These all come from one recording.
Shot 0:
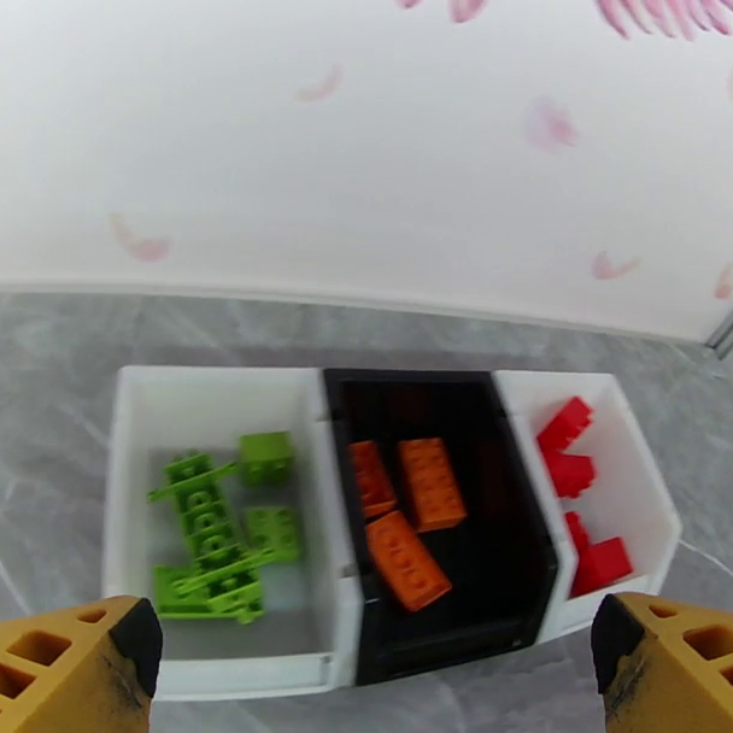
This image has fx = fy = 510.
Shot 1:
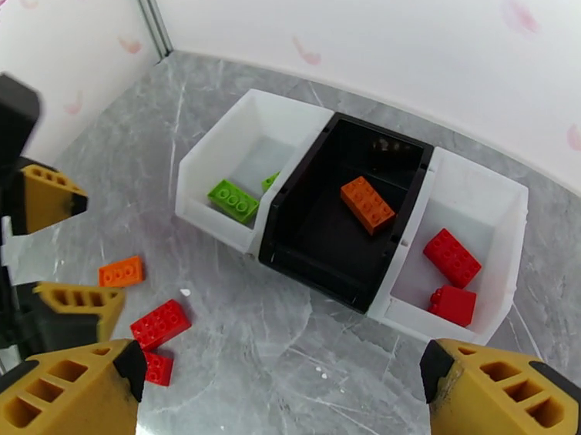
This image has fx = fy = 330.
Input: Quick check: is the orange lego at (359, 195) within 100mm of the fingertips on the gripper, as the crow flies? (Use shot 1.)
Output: no
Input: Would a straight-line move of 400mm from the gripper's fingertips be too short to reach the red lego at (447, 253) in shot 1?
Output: no
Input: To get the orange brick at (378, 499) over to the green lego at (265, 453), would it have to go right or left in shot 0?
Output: left
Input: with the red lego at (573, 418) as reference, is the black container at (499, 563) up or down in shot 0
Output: down
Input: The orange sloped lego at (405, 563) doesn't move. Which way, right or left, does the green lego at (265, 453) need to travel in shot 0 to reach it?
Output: right
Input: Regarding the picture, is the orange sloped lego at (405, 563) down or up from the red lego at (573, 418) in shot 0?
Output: down
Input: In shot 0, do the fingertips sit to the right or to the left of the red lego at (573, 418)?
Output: left
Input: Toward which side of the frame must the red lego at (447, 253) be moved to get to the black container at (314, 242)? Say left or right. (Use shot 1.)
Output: left
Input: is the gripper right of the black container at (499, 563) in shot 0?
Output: no
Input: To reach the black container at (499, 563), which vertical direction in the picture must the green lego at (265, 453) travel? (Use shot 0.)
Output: down
